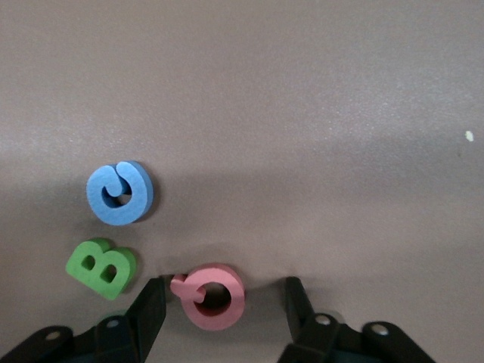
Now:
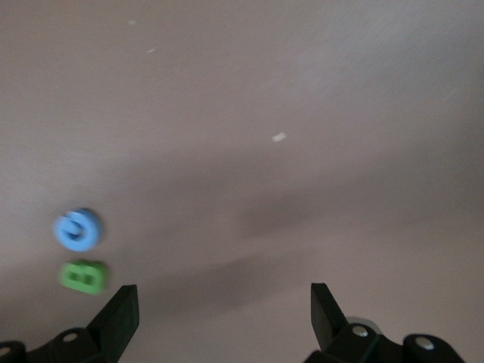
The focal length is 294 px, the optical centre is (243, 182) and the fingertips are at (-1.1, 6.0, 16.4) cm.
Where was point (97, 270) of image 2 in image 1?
[125, 259]
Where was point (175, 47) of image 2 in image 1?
out of view
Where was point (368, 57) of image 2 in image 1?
out of view
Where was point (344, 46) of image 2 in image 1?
out of view
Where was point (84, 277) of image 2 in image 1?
[104, 267]
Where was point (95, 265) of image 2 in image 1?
[125, 252]
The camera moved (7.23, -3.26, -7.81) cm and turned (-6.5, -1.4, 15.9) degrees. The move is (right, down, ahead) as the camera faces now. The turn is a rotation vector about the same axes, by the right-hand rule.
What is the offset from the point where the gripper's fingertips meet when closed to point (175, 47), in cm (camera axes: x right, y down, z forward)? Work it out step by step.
Same point in image 1: out of view, so can't triangulate
Estimated depth ≈ 20.2 cm
Right of the camera ≈ -4.8 cm
Down from the camera ≈ -9.4 cm
From the fingertips = (right, down, depth) − fingertips = (-4.8, -9.4, 20.2) − (-1.1, 6.0, 16.4) = (-3.7, -15.4, 3.8) cm
Would closing now pinch that exact spot? no
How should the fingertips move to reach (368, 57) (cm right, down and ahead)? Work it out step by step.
Same point in image 1: out of view, so can't triangulate
Estimated depth ≈ 19.8 cm
Right of the camera = (x − centre x) × depth ÷ focal length = (368 − 243) × 19.8 ÷ 294 = 8.4 cm
Down from the camera = (y − centre y) × depth ÷ focal length = (57 − 182) × 19.8 ÷ 294 = -8.4 cm
From the fingertips = (right, down, depth) − fingertips = (8.4, -8.4, 19.8) − (-1.1, 6.0, 16.4) = (9.5, -14.4, 3.4) cm
Would closing now pinch that exact spot? no
